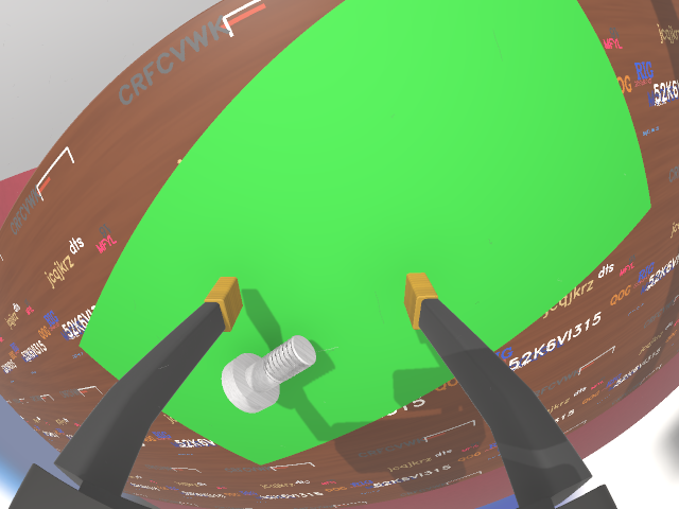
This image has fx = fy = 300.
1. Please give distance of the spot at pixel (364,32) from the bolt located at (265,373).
18.4 centimeters
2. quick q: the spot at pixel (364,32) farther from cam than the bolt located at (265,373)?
No
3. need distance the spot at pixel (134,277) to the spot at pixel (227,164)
10.2 centimeters
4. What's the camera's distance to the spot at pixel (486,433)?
25.6 centimeters
